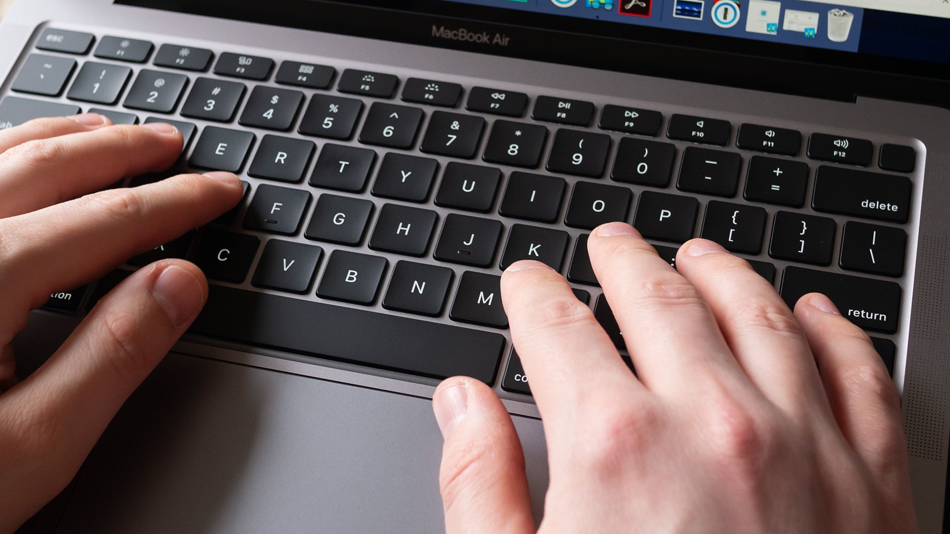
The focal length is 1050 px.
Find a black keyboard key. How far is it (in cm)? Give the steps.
Position in the image: (349, 335)
Edge pixels: (204, 311), (500, 358)
Size in the image = sqrt((500 - 204)**2 + (358 - 311)**2) = 300 px
Physical size ~ 8.8 cm
Depth = focal length * physical size / size in the image = 1050 * 8.8 / 300 = 30.8 cm
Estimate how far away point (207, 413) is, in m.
0.296
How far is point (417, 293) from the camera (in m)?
0.313
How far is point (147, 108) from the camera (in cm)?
36.0
